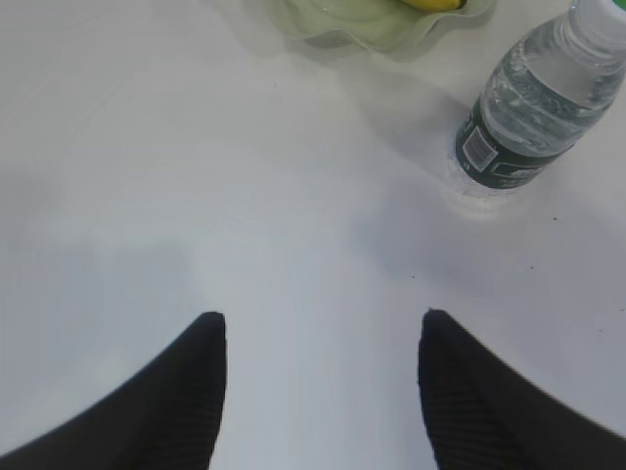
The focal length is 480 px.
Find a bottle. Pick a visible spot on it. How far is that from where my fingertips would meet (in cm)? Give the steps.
Where the fingertips would meet: at (322, 345), depth ~ 12.0 cm
Bottle: at (555, 83), depth ~ 22.9 cm
Ahead = object depth - fingertip depth = 22.9 - 12.0 = 10.9 cm
Right of the fingertips ~ 11.2 cm
Down from the fingertips ~ -9.5 cm
Distance = sqrt(ahead**2 + right**2 + down**2) = sqrt(10.9**2 + 11.2**2 + (-9.5)**2) = 18.3 cm
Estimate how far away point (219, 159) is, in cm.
36.0
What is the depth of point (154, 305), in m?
0.33
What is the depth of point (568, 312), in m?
0.33
